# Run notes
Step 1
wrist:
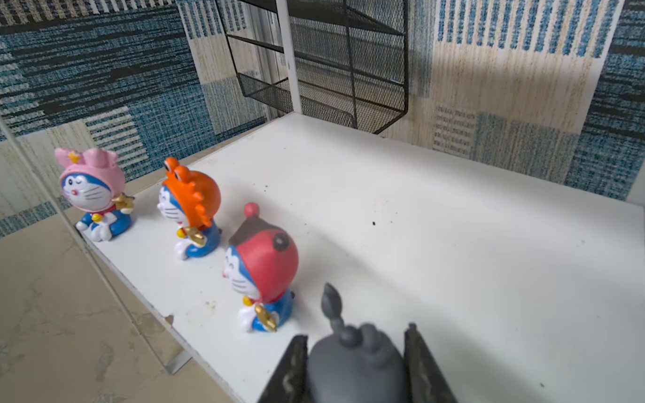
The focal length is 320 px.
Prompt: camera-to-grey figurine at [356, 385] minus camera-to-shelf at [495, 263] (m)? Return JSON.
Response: {"result_m": -0.076}

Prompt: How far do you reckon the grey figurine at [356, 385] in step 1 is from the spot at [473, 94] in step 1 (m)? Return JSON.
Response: {"result_m": 0.456}

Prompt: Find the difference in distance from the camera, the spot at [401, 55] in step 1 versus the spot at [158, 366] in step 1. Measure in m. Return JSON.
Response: {"result_m": 0.155}

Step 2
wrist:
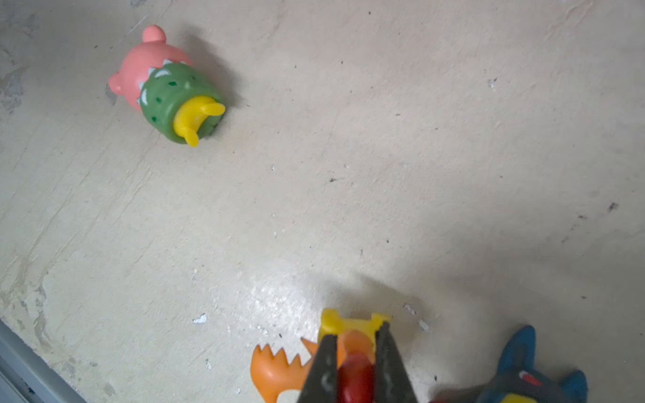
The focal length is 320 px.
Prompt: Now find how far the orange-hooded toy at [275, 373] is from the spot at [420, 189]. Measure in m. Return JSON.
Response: {"result_m": 0.106}

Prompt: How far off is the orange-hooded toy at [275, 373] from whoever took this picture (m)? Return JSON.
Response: {"result_m": 0.150}

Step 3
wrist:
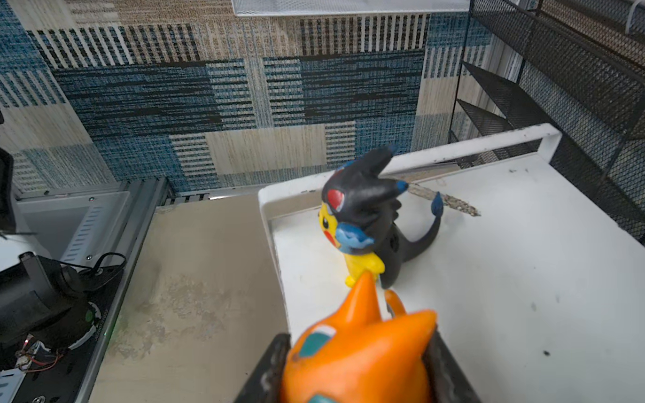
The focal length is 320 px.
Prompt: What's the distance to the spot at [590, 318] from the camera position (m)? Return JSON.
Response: {"result_m": 0.140}

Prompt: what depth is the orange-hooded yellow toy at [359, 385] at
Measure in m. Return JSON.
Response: {"result_m": 0.068}

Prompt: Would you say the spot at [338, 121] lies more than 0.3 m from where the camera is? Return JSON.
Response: {"result": true}

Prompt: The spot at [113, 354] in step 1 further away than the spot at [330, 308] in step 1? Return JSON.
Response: {"result": true}

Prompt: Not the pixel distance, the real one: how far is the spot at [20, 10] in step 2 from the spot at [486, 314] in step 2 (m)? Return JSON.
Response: {"result_m": 0.424}

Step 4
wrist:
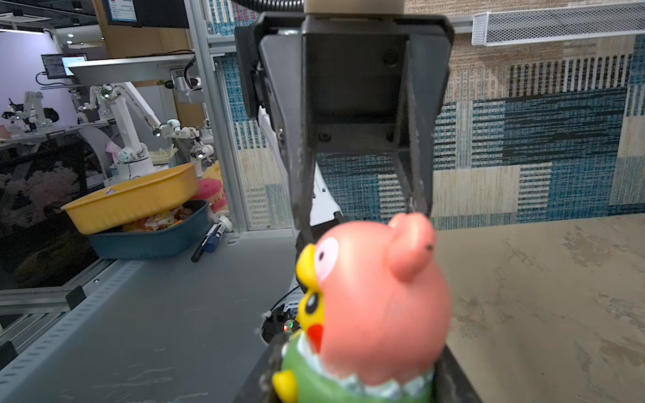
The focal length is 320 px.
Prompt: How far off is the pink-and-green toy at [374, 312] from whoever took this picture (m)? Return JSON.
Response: {"result_m": 0.068}

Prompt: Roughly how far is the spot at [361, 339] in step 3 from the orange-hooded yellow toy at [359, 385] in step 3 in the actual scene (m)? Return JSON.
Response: {"result_m": 0.008}

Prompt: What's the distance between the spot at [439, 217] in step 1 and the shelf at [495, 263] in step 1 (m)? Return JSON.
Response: {"result_m": 0.040}

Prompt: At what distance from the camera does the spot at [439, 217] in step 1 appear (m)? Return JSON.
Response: {"result_m": 0.182}

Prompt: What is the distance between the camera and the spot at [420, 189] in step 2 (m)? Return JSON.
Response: {"result_m": 0.162}

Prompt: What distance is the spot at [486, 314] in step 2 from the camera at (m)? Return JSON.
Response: {"result_m": 0.147}

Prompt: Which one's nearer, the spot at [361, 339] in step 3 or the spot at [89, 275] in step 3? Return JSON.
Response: {"result": "spot at [361, 339] in step 3"}

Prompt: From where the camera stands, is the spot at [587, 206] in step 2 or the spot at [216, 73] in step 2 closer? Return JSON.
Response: {"result": "spot at [587, 206] in step 2"}

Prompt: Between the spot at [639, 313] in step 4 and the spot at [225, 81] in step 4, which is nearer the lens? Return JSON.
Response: {"result": "spot at [639, 313] in step 4"}

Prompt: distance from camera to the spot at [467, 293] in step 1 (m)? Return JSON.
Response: {"result_m": 0.142}

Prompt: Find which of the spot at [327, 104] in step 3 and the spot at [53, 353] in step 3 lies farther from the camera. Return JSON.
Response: {"result": "spot at [327, 104] in step 3"}

